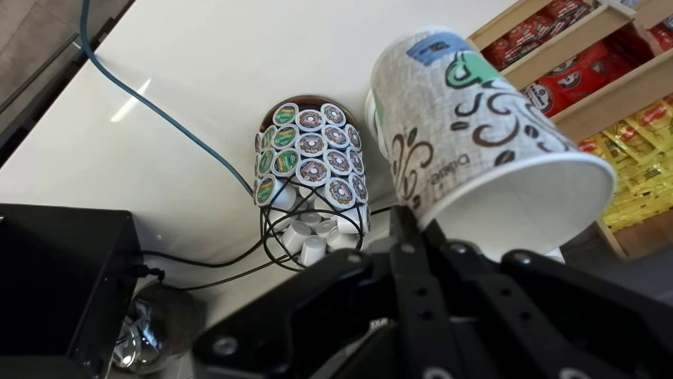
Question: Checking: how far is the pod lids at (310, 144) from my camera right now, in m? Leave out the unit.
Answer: 0.591

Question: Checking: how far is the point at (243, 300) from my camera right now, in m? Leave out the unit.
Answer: 0.988

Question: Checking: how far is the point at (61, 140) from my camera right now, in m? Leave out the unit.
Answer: 0.729

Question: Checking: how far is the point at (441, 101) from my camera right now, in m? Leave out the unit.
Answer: 0.160

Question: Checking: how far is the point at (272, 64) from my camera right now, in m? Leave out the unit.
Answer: 0.660

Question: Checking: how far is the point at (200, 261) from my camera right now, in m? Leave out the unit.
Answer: 1.010

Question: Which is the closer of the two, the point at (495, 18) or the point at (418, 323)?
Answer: point at (418, 323)

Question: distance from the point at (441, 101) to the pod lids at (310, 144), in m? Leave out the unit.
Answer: 0.440

